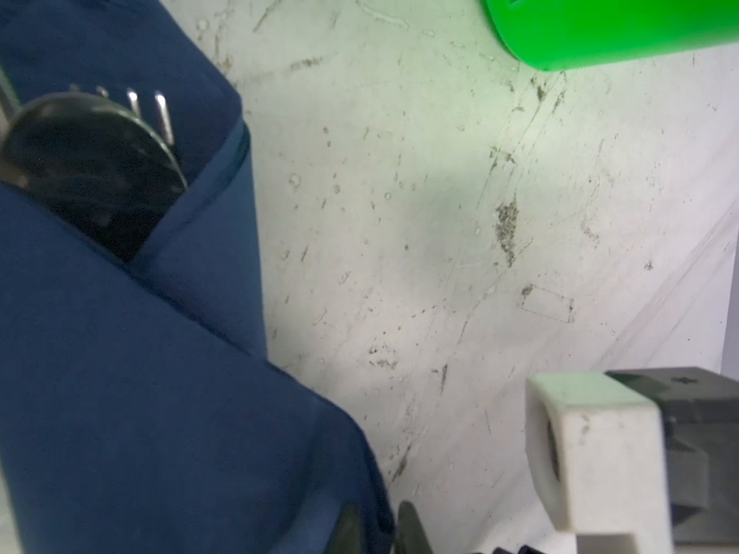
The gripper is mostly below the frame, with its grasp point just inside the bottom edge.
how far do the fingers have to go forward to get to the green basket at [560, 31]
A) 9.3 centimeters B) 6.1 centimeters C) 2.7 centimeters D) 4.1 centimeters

A

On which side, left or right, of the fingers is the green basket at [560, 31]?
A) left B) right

B

